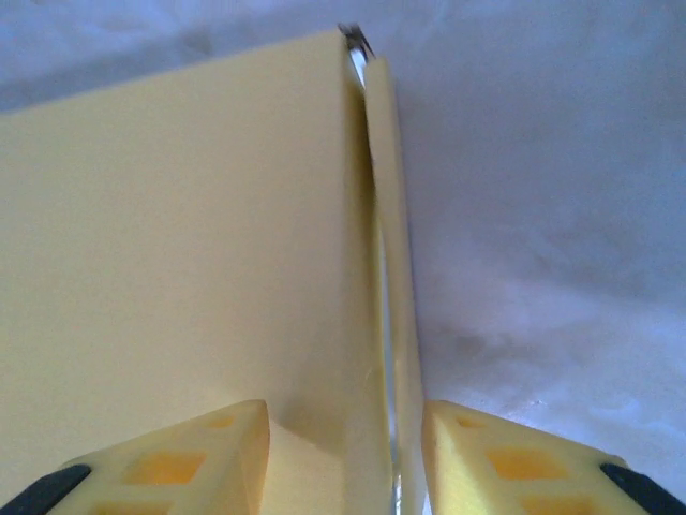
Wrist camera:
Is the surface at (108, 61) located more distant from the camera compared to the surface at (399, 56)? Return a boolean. true
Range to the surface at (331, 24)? approximately 12.9 centimetres
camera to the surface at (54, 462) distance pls approximately 12.4 centimetres
